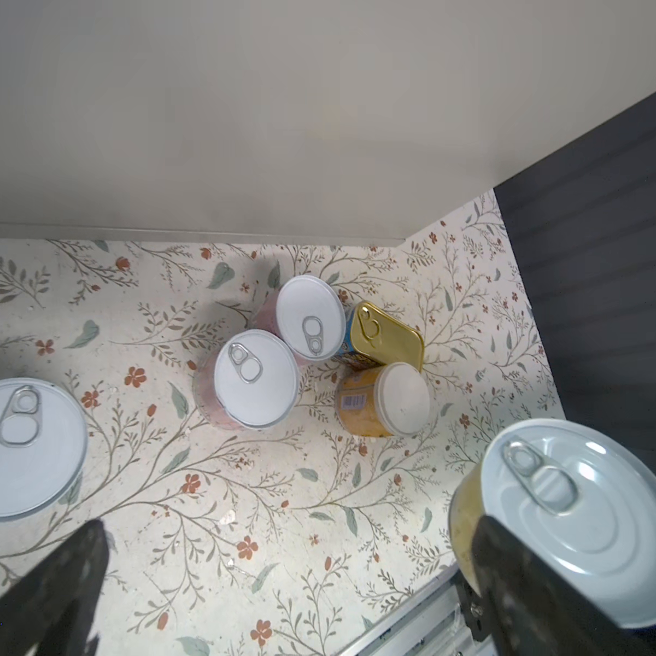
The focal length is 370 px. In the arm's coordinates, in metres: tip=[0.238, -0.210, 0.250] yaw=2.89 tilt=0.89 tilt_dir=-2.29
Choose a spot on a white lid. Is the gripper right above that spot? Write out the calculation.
White lid: at (617, 543)
Going straight down, the gripper lands at: (138, 480)
Error right in the picture ≈ 0.148 m
Error up in the picture ≈ -0.015 m
Picture right, in the arm's axes = (cos(yaw), sin(yaw)) = (cos(2.89), sin(2.89)) = (-0.969, 0.249)
Picture up, in the arm's axes = (-sin(yaw), cos(yaw)) = (-0.249, -0.969)
Move = error right · picture right + error up · picture up = 0.148 · (-0.969, 0.249) + (-0.015) · (-0.249, -0.969) = (-0.140, 0.051) m
New position = tip + move = (0.238, -0.210) + (-0.140, 0.051) = (0.098, -0.159) m
Distance to move = √((-0.140)² + 0.051²) = 0.149 m
Lined up (within 0.02 m)? 0.149 ≥ 0.02, so no
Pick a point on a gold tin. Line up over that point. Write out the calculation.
Gold tin: at (380, 343)
Going straight down, the gripper lands at: (138, 480)
Error right in the picture ≈ 0.218 m
Error up in the picture ≈ 0.120 m
Picture right, in the arm's axes = (cos(yaw), sin(yaw)) = (cos(2.89), sin(2.89)) = (-0.969, 0.249)
Picture up, in the arm's axes = (-sin(yaw), cos(yaw)) = (-0.249, -0.969)
Move = error right · picture right + error up · picture up = 0.218 · (-0.969, 0.249) + 0.120 · (-0.249, -0.969) = (-0.241, -0.062) m
New position = tip + move = (0.238, -0.210) + (-0.241, -0.062) = (-0.003, -0.272) m
Distance to move = √((-0.241)² + (-0.062)²) = 0.249 m
Lined up before the move (within 0.02 m)? 0.249 ≥ 0.02, so no
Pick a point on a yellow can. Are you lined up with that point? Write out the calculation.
Yellow can: at (384, 397)
Going straight down, the gripper lands at: (138, 480)
Error right in the picture ≈ 0.194 m
Error up in the picture ≈ 0.063 m
Picture right, in the arm's axes = (cos(yaw), sin(yaw)) = (cos(2.89), sin(2.89)) = (-0.969, 0.249)
Picture up, in the arm's axes = (-sin(yaw), cos(yaw)) = (-0.249, -0.969)
Move = error right · picture right + error up · picture up = 0.194 · (-0.969, 0.249) + 0.063 · (-0.249, -0.969) = (-0.204, -0.013) m
New position = tip + move = (0.238, -0.210) + (-0.204, -0.013) = (0.034, -0.223) m
Distance to move = √((-0.204)² + (-0.013)²) = 0.204 m
Lined up (within 0.02 m)? 0.204 ≥ 0.02, so no
